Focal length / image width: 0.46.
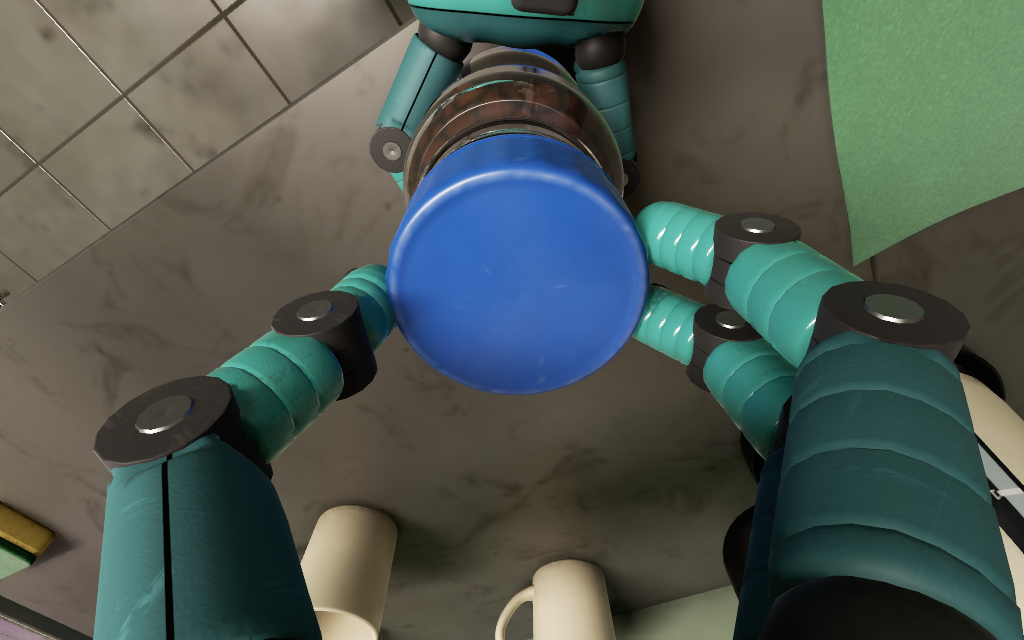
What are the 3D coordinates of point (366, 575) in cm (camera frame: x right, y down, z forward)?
(-12.0, 21.1, 40.0)

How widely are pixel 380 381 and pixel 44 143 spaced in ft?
4.23

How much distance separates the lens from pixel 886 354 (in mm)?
60

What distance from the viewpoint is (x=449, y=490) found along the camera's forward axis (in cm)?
43.9

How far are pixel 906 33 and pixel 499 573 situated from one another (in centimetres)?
53.7

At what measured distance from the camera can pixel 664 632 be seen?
0.53m

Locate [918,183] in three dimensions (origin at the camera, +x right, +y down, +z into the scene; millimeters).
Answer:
(239, -80, 285)

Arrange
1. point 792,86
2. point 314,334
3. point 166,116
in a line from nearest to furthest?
point 314,334
point 792,86
point 166,116

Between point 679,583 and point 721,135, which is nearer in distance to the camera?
point 721,135

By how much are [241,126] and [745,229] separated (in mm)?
1250

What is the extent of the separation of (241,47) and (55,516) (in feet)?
3.05

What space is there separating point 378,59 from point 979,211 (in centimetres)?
36.4

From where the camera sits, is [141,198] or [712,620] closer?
[712,620]

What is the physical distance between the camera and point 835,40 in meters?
0.24

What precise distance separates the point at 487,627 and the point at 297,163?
21.81 inches

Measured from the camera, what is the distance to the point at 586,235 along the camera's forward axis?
4.28 inches

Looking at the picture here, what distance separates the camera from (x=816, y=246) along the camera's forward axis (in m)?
0.31

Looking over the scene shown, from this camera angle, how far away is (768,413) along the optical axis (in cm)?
9.0

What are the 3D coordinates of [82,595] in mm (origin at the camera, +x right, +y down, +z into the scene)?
(-476, 305, 537)

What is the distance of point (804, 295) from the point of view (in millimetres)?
79

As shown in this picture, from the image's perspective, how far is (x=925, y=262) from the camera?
314 millimetres

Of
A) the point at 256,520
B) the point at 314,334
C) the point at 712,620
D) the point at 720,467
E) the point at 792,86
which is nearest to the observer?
the point at 256,520

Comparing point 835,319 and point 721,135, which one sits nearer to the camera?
point 835,319
